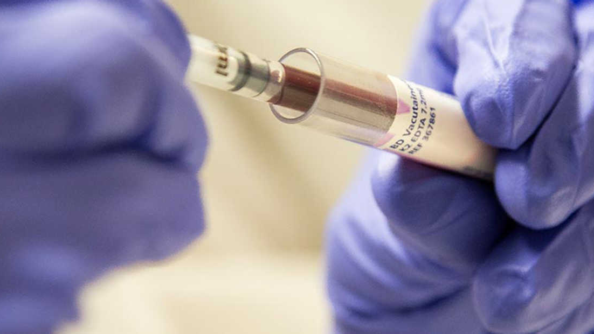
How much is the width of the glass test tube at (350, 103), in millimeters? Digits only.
17
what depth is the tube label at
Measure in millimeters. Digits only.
260
